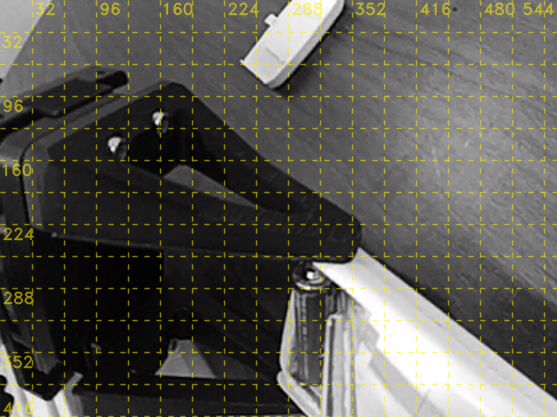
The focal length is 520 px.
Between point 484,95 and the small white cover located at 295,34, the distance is 0.093 m.
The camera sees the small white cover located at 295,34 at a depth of 0.218 m.
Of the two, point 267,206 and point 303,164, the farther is point 303,164.
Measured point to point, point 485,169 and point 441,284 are 0.038 m apart.
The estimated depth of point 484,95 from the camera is 0.157 m.
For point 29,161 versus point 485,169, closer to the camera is point 29,161.
